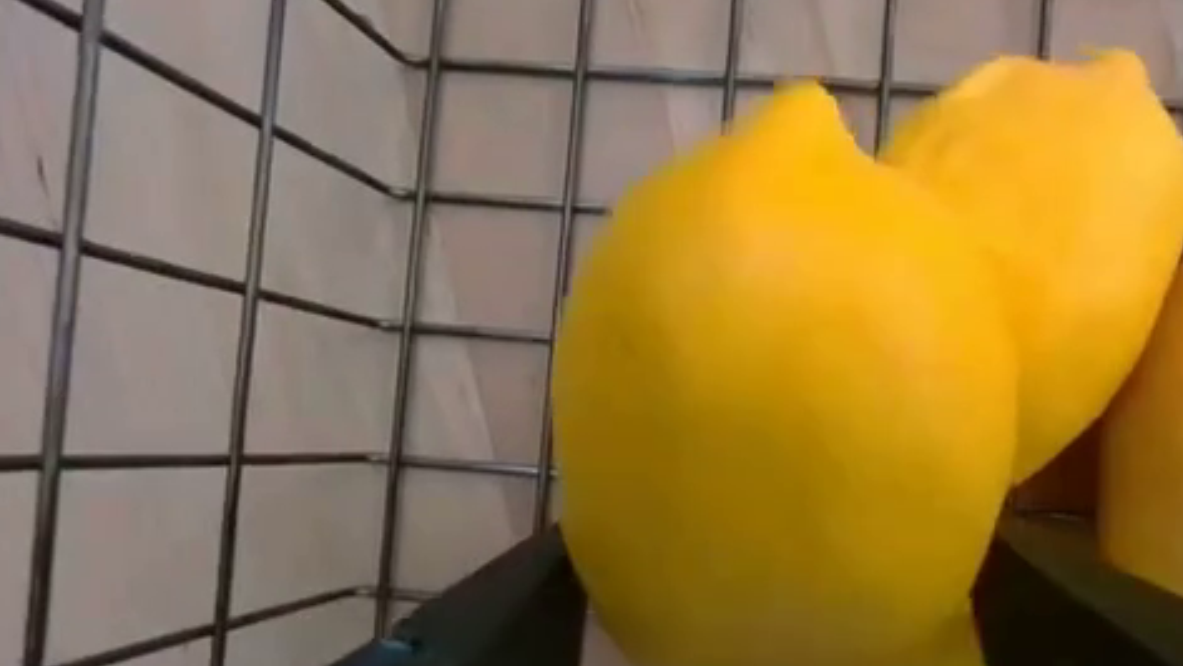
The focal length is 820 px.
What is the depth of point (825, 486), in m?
0.08
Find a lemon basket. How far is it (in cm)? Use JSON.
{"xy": [232, 214], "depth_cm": 16.3}
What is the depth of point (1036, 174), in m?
0.11
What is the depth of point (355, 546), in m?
0.16
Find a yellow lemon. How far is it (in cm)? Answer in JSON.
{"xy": [784, 363], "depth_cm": 7.7}
